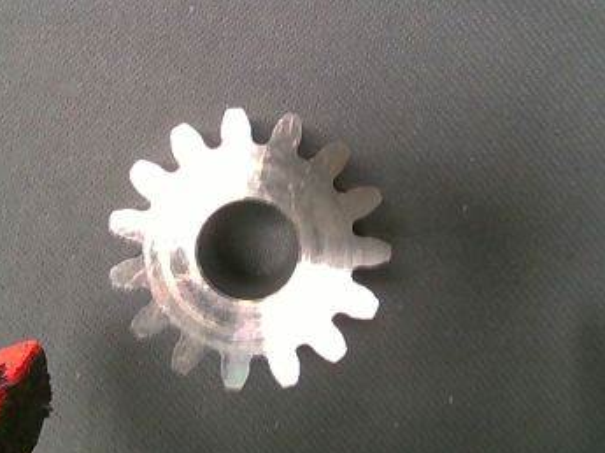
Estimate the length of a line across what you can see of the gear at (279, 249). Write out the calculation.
True span ~ 4.0 cm
Edge pixels: (142, 249), (390, 249)
Span in the image = 390 - 142 = 248 px
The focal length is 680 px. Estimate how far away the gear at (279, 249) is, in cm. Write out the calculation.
Depth = focal length * true span / span in the image = 680 * 4.0 / 248 = 11.0 cm
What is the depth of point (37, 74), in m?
0.120
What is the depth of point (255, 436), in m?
0.124
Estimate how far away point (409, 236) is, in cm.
12.4
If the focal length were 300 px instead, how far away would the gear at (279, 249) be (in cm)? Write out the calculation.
Depth = focal length * true span / span in the image = 300 * 4.0 / 248 = 4.8 cm
